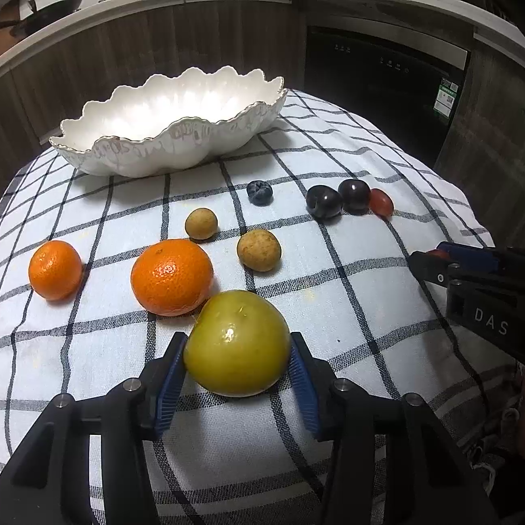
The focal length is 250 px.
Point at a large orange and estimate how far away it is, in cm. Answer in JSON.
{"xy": [171, 278], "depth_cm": 11.9}
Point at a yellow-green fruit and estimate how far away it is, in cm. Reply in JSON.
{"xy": [236, 352], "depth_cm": 8.6}
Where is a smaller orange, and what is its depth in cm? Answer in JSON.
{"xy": [54, 265], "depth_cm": 13.5}
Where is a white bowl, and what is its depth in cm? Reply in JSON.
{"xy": [187, 130], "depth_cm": 15.8}
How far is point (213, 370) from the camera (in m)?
0.086
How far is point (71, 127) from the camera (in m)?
0.230
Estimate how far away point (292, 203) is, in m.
0.195
